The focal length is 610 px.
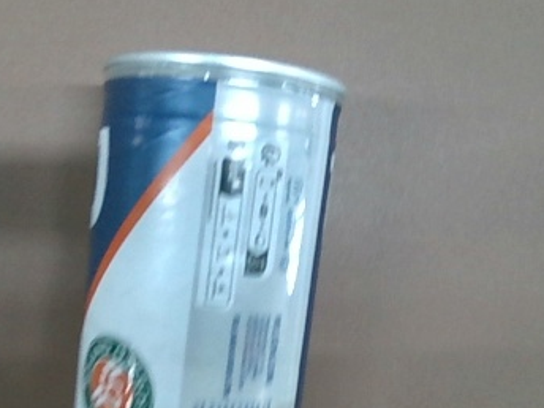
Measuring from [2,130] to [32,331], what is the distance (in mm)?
77

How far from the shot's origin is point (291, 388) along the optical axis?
181 millimetres

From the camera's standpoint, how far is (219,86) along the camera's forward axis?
0.525 ft

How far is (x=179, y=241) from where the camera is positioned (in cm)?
16.2

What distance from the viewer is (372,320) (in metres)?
0.247

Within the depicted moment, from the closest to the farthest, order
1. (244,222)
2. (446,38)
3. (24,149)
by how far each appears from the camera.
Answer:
(244,222), (24,149), (446,38)

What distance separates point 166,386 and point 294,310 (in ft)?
0.138

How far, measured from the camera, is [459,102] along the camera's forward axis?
248mm

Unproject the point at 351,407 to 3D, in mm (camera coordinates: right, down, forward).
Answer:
(32, 83, 247)

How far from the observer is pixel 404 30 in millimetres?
243

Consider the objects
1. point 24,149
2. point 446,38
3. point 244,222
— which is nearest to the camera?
point 244,222

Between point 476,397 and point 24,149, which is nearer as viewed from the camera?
point 24,149

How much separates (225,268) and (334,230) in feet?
0.286

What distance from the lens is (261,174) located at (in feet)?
0.539

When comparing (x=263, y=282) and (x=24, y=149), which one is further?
(x=24, y=149)

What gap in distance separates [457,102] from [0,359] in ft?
0.668

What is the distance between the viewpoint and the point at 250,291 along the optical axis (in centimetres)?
16.6

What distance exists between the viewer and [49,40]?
22.2 cm

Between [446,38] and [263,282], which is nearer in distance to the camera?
[263,282]

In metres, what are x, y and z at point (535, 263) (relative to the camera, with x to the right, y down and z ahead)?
(0.106, 0.024, 0.256)

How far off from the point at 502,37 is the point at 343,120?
6.9 centimetres

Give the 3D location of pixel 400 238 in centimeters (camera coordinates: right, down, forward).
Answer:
(5.0, 1.4, 24.7)
